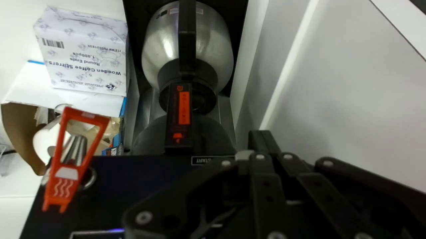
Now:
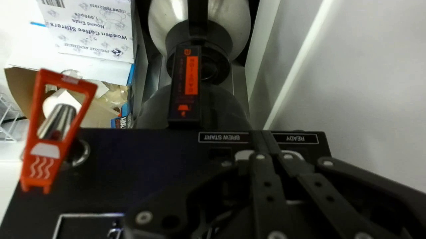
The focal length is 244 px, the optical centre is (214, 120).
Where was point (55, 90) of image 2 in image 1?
[46, 123]
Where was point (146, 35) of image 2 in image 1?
[139, 71]
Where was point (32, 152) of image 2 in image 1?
[56, 174]
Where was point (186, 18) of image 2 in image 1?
[177, 57]
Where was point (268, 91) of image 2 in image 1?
[252, 119]
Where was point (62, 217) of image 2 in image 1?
[74, 235]
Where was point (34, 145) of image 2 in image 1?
[58, 169]
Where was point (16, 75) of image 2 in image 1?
[11, 110]
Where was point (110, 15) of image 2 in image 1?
[106, 54]
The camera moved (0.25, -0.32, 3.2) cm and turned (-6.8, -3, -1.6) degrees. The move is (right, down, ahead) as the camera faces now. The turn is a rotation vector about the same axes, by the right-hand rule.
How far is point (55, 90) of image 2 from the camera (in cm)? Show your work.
Match in image 1: (46, 123)
Lens distortion: small
Corrected for the turn = (46, 123) rotated by (6.8, 3, 1.6) degrees = (64, 90)
Shift in x = 64 - 55 = 9 px, too small to triangulate
Estimated depth ≈ 64.9 cm
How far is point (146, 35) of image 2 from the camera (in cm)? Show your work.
Match in image 1: (139, 71)
Lens distortion: small
Corrected for the turn = (139, 71) rotated by (6.8, 3, 1.6) degrees = (152, 39)
Shift in x = 152 - 146 = 6 px, too small to triangulate
Estimated depth ≈ 48.2 cm
